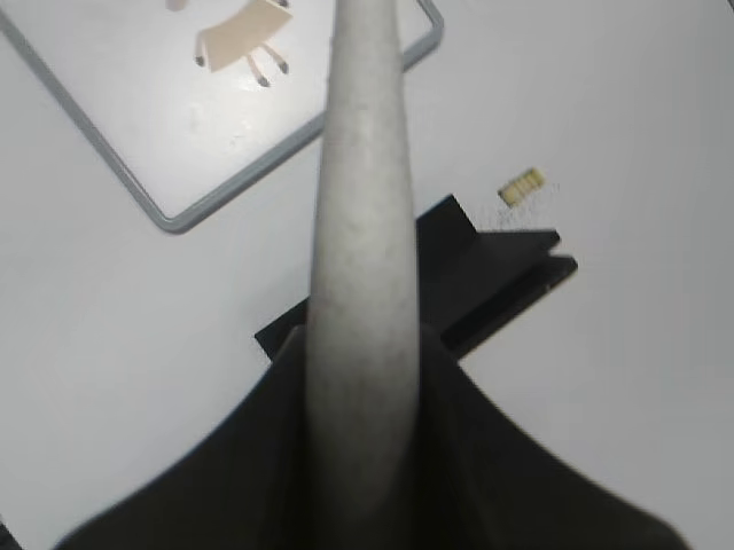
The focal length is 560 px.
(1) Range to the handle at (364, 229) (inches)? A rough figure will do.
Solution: I'd say 4 inches.
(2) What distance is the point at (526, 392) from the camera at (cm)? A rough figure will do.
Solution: Estimated at 39 centimetres.
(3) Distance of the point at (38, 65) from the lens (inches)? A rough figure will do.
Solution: Maybe 13 inches.
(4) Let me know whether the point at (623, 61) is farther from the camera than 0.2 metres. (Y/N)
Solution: Y
